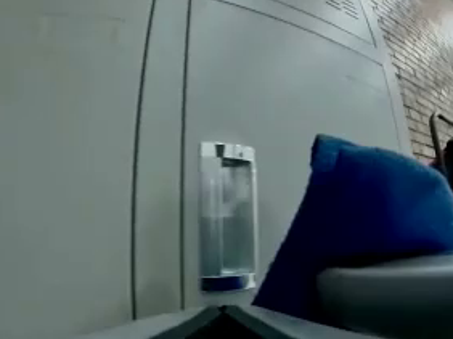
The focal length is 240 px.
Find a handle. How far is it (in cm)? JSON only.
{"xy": [227, 216], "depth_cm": 17.2}
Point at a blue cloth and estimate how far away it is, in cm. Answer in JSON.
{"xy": [368, 222], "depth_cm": 8.4}
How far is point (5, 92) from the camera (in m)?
0.129
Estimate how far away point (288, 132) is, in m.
0.201
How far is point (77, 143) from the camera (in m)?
0.144
